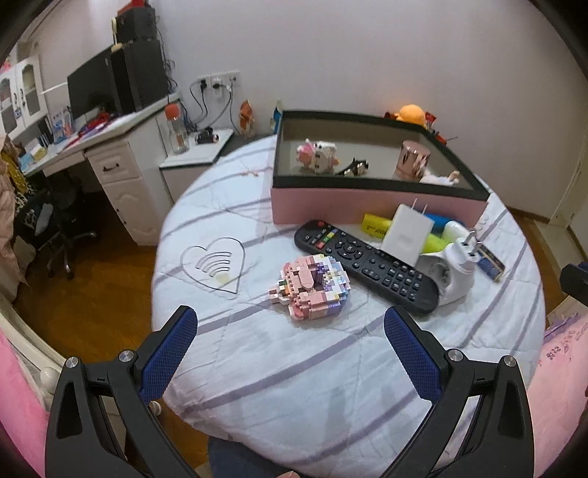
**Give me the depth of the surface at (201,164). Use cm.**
94.8 cm

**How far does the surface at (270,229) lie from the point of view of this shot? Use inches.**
9.5 in

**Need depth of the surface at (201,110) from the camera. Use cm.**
108.4 cm

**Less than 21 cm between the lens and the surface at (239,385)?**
yep

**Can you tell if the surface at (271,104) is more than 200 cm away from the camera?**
nope

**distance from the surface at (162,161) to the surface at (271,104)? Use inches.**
25.6 in

